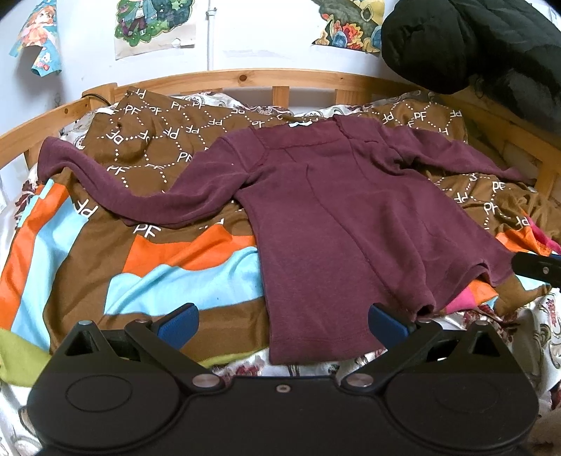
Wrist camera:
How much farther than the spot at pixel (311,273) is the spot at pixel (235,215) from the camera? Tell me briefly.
By about 8.2 cm.
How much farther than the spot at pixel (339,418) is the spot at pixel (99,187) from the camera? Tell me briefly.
By about 23.0 cm.
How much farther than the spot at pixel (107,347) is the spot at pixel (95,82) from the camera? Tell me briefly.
By about 48.7 cm.
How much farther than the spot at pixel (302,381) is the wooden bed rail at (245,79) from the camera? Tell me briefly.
By about 56.6 cm.
